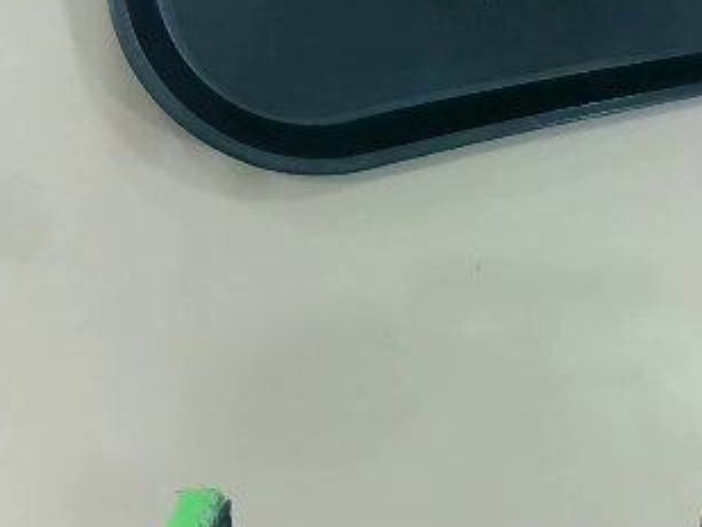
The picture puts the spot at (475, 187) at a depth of 259 millimeters.
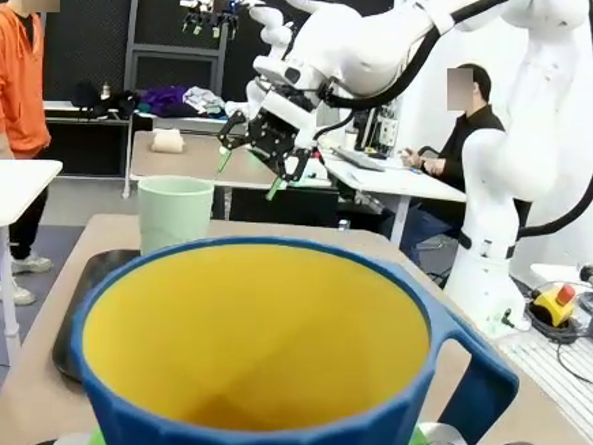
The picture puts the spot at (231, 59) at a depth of 4265 millimeters.
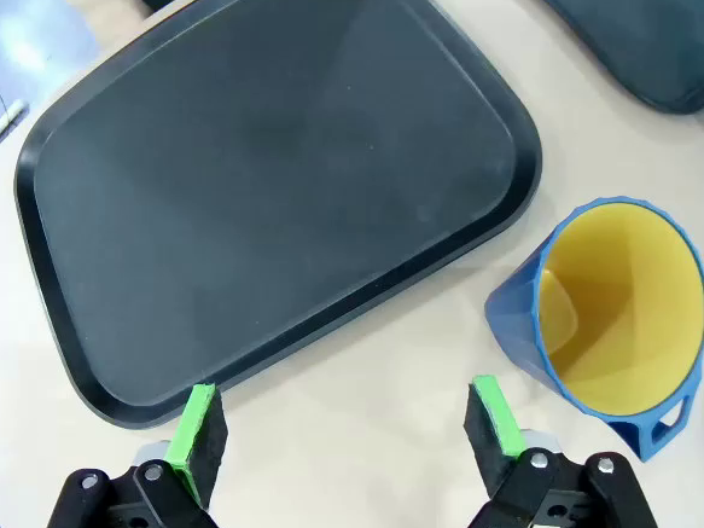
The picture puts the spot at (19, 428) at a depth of 261 millimeters.
